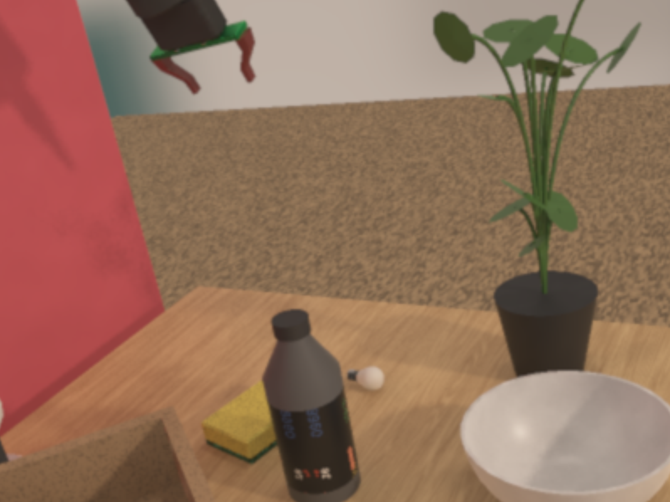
### The bottle near (309, 415) vs the surface at (12, 390): is the first one farther from the camera? True or false?
false

### Let me know the depth of the surface at (623, 454).
662 mm

### Give me the range from the camera to the surface at (361, 328).
956 mm

